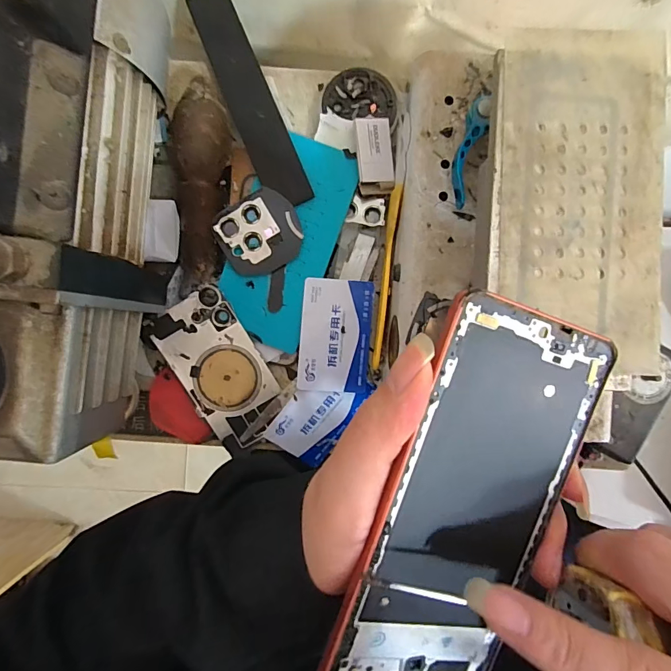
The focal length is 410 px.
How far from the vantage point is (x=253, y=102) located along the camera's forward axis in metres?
0.312

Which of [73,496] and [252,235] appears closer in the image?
[252,235]

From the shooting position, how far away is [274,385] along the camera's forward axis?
32.5 centimetres

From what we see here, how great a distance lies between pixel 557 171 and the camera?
0.202m

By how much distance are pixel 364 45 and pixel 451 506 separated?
0.400m

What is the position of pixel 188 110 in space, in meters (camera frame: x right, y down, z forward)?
(-0.102, -0.156, 0.286)

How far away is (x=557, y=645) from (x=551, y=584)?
37 millimetres

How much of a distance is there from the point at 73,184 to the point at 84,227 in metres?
0.024

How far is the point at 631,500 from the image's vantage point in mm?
805

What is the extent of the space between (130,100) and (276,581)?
0.870 ft

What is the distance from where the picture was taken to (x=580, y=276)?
202 millimetres

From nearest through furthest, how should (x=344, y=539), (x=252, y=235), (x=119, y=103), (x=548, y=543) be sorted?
1. (x=344, y=539)
2. (x=548, y=543)
3. (x=119, y=103)
4. (x=252, y=235)

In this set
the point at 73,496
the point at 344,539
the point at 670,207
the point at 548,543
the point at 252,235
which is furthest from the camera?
the point at 73,496

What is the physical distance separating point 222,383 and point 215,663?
0.187 metres

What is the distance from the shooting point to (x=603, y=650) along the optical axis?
129 millimetres

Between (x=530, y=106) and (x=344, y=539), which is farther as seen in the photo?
(x=530, y=106)

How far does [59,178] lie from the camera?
195 mm

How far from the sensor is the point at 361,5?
33.8cm

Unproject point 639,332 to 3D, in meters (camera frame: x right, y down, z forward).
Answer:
(0.150, -0.001, 0.203)

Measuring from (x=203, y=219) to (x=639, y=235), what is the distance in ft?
0.891

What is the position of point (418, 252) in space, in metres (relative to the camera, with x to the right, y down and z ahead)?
(0.052, -0.052, 0.256)

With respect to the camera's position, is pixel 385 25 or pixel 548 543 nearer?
pixel 548 543

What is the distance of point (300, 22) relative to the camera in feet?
1.184
